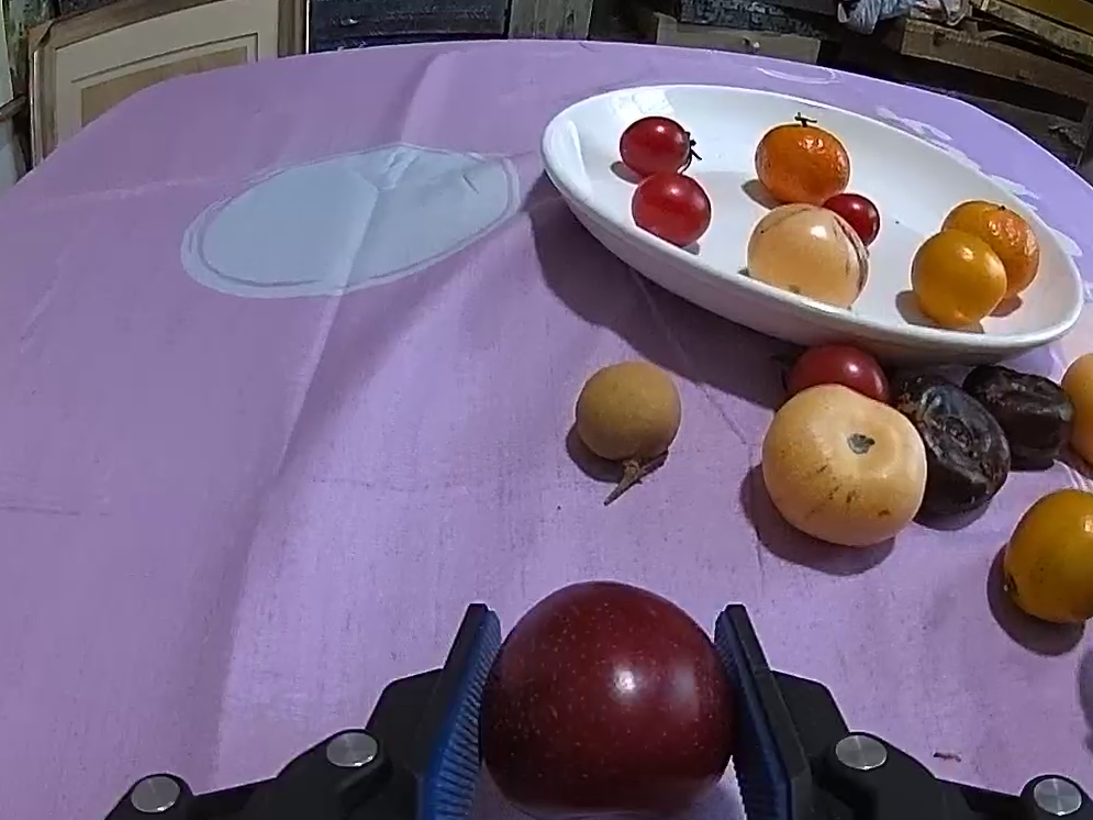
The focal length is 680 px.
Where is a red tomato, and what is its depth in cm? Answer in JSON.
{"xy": [669, 206], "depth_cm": 24.7}
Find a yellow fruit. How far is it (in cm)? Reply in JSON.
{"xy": [1066, 563], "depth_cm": 14.8}
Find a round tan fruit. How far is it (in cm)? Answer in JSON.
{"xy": [846, 468], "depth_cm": 16.3}
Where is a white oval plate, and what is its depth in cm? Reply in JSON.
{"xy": [907, 176], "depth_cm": 35.0}
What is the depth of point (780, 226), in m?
0.23
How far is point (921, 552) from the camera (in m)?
0.18
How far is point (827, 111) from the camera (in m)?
0.37
